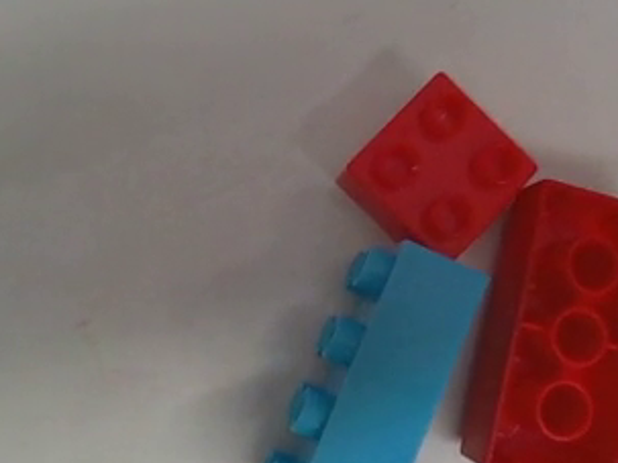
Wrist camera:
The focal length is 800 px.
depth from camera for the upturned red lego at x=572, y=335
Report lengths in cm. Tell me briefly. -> Roughly 17 cm from the viewpoint.
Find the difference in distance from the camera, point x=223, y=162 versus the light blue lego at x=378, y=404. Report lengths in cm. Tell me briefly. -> 3 cm behind.
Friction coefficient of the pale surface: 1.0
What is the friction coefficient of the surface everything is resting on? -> It is 1.0.
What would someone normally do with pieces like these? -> They are normally snapped together to build toy models and structures.
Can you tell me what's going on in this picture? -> Some red and blue toy building bricks are lying close together on a plain pale surface.
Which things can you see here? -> There are two red toy bricks and a light blue one on a pale surface.
